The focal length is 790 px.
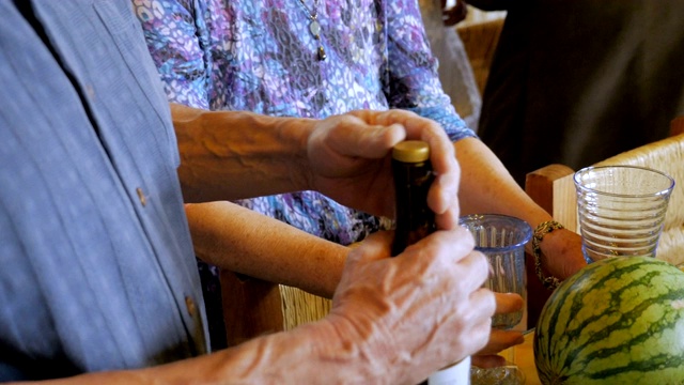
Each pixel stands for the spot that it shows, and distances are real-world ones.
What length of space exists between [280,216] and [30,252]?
76cm

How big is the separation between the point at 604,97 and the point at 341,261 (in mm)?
1189

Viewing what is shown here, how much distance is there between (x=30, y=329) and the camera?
667 millimetres

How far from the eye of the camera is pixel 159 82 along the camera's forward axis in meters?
0.91

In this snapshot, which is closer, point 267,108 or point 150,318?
point 150,318

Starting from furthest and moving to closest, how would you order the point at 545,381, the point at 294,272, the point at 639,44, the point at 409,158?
the point at 639,44 → the point at 294,272 → the point at 545,381 → the point at 409,158

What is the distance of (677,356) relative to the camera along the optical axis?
2.59ft

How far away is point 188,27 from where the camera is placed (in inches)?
48.4

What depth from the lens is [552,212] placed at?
1302 millimetres

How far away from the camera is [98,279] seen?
71 cm

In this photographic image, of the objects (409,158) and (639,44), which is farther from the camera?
(639,44)

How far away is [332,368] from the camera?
2.23ft

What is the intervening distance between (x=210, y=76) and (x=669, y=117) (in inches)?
51.8

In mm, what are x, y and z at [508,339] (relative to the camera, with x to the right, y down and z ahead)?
(193, 171, 917)

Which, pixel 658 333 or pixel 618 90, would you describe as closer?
pixel 658 333

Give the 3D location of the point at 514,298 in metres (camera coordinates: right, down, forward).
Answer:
(0.20, 0.12, 0.92)

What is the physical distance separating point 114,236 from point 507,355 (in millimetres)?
523

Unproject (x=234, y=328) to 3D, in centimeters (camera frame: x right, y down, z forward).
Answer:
(-17, 21, 124)

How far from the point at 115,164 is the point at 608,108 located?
1654mm

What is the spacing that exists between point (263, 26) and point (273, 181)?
17.4 inches

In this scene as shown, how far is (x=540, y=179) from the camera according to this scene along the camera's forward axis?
1.30 metres

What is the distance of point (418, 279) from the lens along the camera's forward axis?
71 centimetres

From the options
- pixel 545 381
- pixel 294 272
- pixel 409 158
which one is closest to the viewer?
pixel 409 158
